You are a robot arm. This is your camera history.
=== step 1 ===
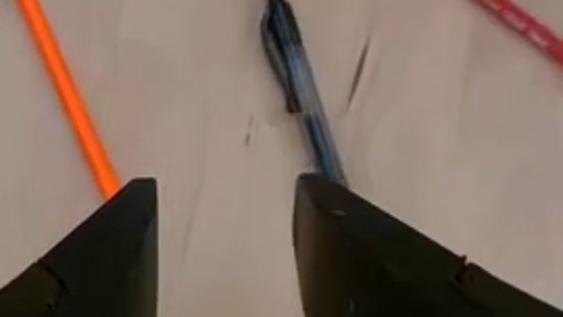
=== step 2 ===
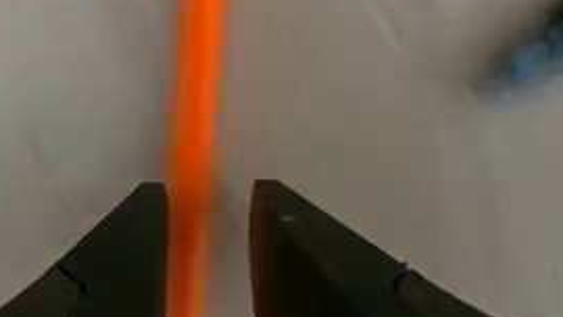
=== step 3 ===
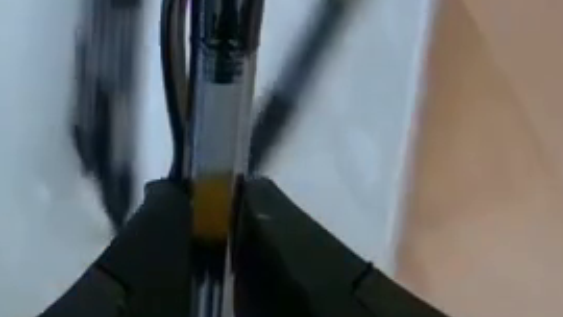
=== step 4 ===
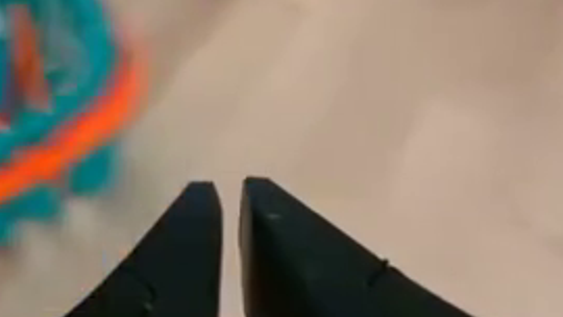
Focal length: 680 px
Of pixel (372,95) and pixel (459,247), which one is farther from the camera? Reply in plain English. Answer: Pixel (372,95) sits farther back.
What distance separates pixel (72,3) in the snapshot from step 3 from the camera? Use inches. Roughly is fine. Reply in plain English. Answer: Roughly 10 in from the viewpoint.
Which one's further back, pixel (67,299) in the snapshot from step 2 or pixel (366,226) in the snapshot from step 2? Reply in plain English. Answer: Pixel (366,226) in the snapshot from step 2.
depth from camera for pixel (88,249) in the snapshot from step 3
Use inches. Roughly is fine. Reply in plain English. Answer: 10 in, roughly.
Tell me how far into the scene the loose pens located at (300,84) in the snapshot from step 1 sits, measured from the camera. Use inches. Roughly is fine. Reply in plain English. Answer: About 11 in from the camera.
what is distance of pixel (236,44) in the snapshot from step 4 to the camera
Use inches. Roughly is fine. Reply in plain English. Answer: About 17 in.
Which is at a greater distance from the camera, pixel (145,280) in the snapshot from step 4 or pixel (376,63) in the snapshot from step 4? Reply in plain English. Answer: It's pixel (376,63) in the snapshot from step 4.
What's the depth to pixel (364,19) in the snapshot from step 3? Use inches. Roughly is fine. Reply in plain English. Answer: That's 9 in.
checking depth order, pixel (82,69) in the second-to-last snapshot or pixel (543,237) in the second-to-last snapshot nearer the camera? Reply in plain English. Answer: Pixel (543,237) in the second-to-last snapshot, by the look of it.
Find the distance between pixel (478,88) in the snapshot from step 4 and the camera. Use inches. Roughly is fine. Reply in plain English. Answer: That's 15 in.
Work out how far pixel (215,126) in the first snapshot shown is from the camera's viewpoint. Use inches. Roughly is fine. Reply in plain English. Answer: 11 in from the camera.
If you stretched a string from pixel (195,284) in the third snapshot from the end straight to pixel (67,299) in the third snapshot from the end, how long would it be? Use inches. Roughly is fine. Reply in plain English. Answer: I get 2 in.
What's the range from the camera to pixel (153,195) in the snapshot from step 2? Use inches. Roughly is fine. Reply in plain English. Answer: 4 in, roughly.
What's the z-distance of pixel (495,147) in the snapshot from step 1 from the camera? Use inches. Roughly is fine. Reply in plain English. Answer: Depth: 11 in.
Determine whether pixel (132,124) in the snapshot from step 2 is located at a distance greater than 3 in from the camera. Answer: yes
